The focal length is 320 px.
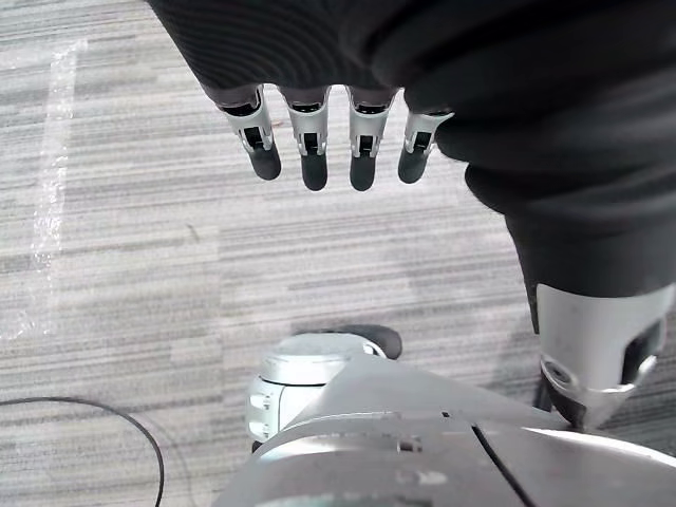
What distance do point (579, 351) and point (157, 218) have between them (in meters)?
0.642

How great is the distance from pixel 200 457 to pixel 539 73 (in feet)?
2.013

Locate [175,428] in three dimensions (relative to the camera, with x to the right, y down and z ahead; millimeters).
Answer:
(-272, 262, 504)

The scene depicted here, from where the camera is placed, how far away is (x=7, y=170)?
58.0 cm

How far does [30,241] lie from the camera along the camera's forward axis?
1.834 ft

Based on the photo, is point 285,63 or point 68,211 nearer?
point 285,63

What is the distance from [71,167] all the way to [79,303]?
10.04 inches

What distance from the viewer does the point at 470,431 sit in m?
0.109

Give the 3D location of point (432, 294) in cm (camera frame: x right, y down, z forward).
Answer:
(14.7, 5.3, 54.7)

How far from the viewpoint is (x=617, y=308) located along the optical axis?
0.062 m

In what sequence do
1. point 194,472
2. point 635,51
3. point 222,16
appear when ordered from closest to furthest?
1. point 635,51
2. point 222,16
3. point 194,472

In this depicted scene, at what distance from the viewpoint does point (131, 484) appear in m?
0.488

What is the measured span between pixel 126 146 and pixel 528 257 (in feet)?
2.377

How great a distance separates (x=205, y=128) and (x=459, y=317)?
22.80 inches

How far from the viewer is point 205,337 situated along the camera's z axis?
0.532m

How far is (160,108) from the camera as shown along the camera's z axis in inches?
23.79

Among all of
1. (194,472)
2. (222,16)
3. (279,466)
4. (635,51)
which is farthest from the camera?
(194,472)

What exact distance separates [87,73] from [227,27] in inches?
31.37

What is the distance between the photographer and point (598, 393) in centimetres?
8.1

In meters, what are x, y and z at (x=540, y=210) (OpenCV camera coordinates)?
(0.035, -0.010, 0.057)

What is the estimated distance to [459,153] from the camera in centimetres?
6.3

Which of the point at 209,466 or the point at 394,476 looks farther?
the point at 209,466
